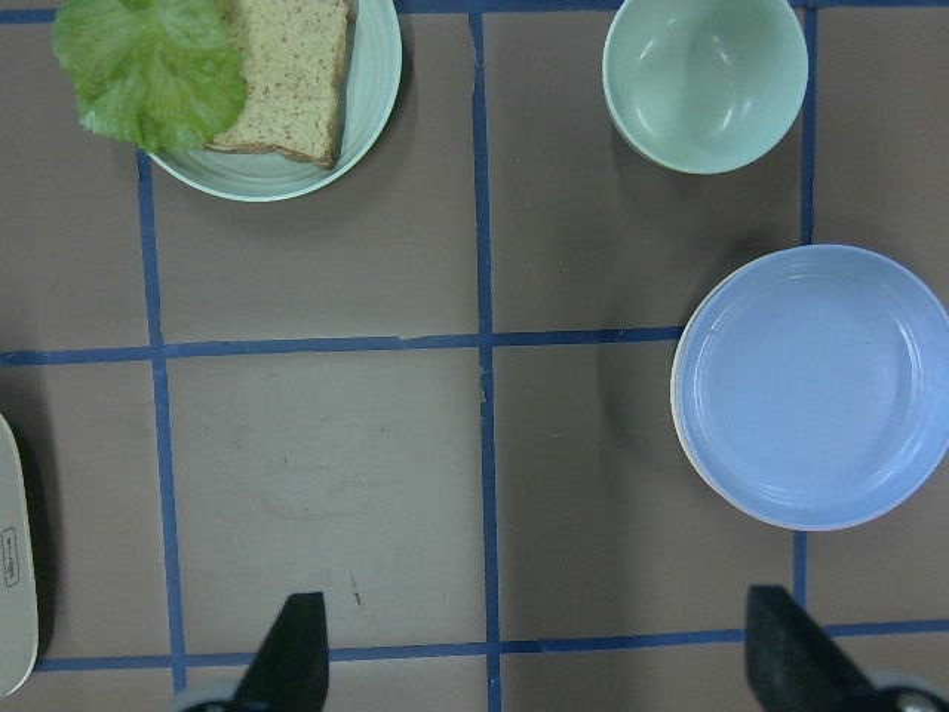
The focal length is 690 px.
In this wrist-cam shot, is the blue plate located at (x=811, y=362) on the left or the right side of the fingers?
1) left 2) right
=> 2) right
How much reach is still needed along the approach axis to get level with the blue plate?
1) 199 mm 2) 636 mm 3) 356 mm
=> 3) 356 mm
Determine the vertical component, in the gripper camera image, of the blue plate's offset from the gripper's pointing line.
=> Up: 15 mm.
